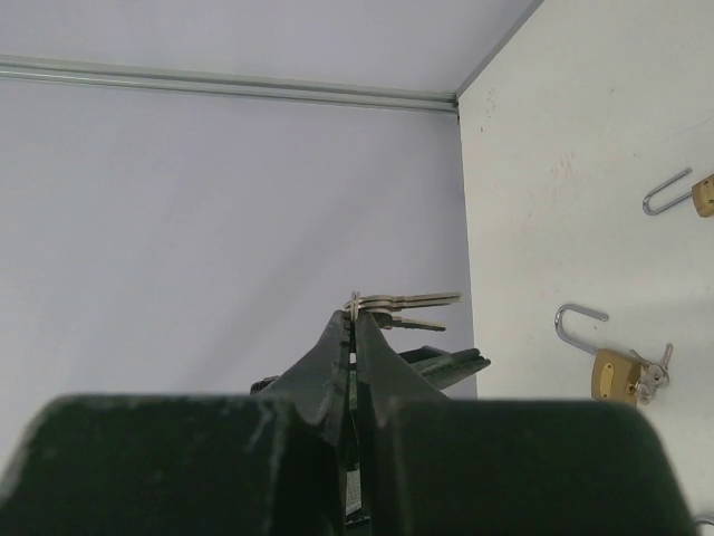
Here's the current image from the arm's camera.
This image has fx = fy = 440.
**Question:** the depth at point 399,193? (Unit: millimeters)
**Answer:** 864 mm

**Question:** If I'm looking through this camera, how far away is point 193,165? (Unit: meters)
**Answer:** 0.783 m

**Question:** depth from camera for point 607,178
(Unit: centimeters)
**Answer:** 46.6 cm

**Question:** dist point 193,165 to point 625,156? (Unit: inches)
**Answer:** 26.4 in

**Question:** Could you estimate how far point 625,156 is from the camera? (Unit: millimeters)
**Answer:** 443 mm

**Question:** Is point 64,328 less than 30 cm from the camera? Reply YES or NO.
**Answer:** NO

